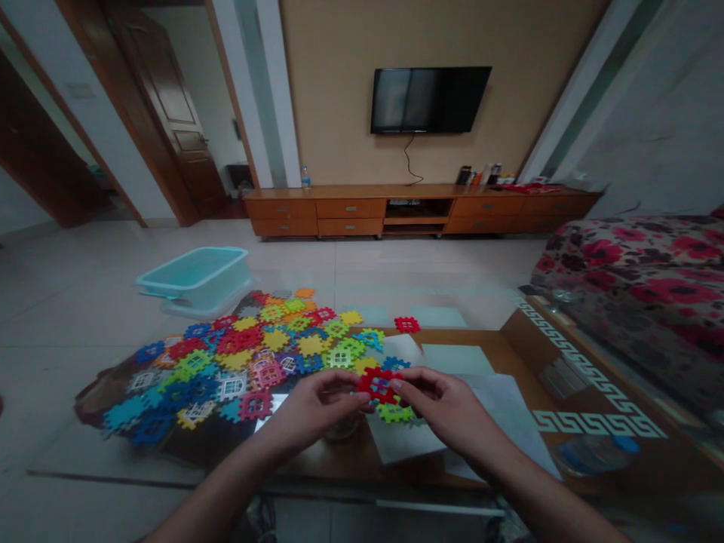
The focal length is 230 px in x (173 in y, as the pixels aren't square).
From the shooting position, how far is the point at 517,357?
90.5 cm

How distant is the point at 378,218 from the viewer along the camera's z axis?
69.83 inches

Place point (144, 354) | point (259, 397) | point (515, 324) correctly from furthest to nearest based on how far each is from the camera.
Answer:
point (515, 324), point (144, 354), point (259, 397)

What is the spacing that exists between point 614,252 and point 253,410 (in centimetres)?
131.6

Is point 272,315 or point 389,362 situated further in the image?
point 272,315

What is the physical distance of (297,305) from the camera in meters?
0.61

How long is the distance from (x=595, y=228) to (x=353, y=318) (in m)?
1.09

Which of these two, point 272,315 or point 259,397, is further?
point 272,315

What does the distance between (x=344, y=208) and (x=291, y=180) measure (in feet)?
2.04

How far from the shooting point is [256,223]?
186.1 cm

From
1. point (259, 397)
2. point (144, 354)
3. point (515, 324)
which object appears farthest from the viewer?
point (515, 324)

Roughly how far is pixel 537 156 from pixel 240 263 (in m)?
2.45

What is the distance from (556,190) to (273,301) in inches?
92.07

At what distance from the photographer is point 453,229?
194.8 cm

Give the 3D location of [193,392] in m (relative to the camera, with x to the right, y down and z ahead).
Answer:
(-0.297, 0.282, 0.384)

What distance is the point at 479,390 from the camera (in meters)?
0.76

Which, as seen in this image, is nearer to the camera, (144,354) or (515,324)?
(144,354)

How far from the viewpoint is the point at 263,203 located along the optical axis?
1.74 meters

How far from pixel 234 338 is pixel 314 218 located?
1512 mm

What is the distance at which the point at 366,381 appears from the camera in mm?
307

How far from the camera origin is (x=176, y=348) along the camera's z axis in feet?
1.51

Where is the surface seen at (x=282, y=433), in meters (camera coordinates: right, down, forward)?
(-0.083, 0.226, 0.240)

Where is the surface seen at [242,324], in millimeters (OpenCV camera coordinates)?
(-281, 164, 521)
